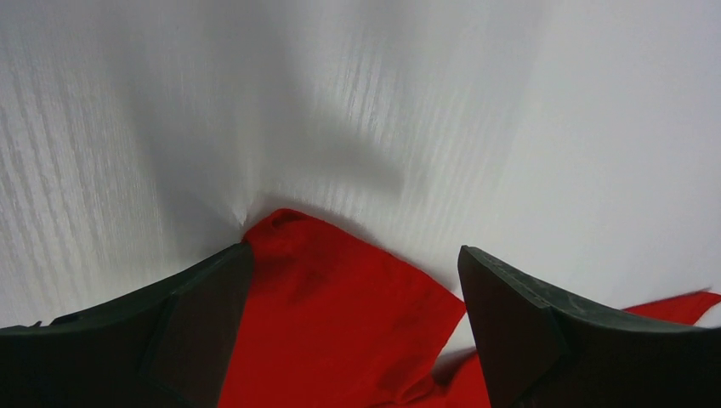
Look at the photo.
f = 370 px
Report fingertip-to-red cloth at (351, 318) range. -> About 5.6 cm from the red cloth at (351, 318).
